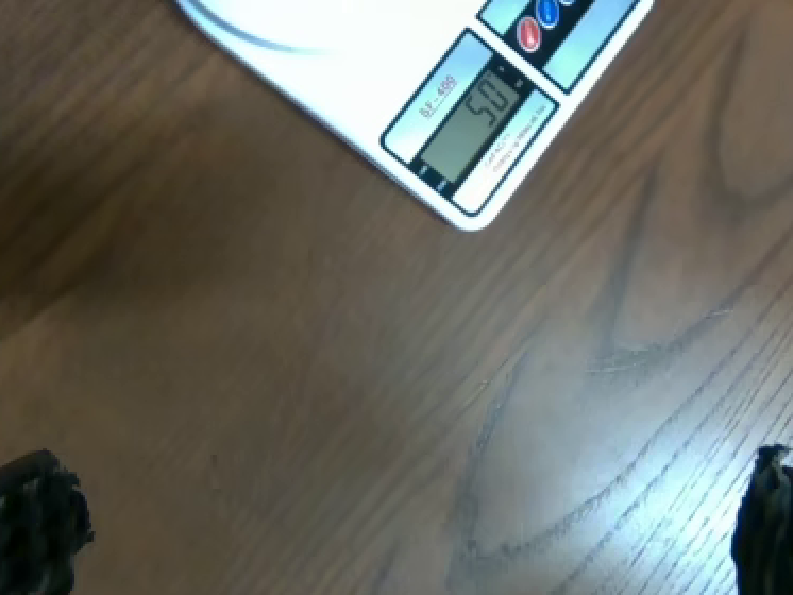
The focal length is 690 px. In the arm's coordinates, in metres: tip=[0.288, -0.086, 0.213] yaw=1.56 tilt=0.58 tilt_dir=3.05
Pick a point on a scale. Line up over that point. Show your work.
Scale: at (441, 56)
Spot straight below the gripper: (386, 393)
Offset right in the image ≈ 0.021 m
Offset up in the image ≈ 0.149 m
Image right, in the arm's axes = (cos(yaw), sin(yaw)) = (cos(1.56), sin(1.56)) = (0.011, 1.000)
Image up, in the arm's axes = (-sin(yaw), cos(yaw)) = (-1.000, 0.011)
Move = offset right × image right + offset up × image up = 0.021 × (0.011, 1.000) + 0.149 × (-1.000, 0.011) = (-0.149, 0.023) m
New position = tip + move = (0.288, -0.086) + (-0.149, 0.023) = (0.139, -0.063) m
Length of the move = √((-0.149)² + 0.023²) = 0.151 m
Lined up before moving (within 0.02 m)? 0.151 ≥ 0.02, so no
